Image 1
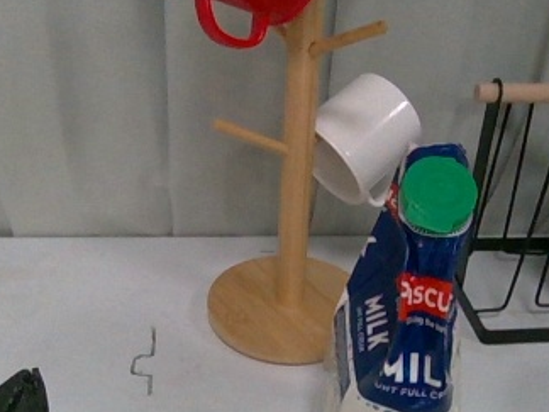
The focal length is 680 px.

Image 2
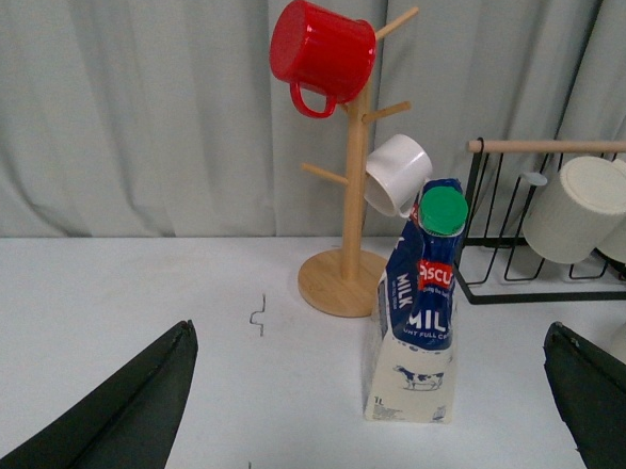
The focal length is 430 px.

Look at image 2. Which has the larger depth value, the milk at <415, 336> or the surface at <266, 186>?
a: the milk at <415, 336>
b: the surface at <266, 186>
b
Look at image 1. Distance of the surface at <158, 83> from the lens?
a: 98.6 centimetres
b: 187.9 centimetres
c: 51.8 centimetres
c
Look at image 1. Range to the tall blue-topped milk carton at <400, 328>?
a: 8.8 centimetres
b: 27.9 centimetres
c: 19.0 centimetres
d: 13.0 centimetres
b
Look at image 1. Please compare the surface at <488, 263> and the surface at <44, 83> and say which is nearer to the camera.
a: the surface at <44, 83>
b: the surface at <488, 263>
a
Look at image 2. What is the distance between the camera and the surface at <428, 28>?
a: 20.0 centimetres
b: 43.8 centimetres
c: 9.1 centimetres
b
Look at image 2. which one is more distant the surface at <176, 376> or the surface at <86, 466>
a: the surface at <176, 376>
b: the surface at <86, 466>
a
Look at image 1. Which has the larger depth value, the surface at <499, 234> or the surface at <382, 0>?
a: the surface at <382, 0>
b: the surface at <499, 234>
b
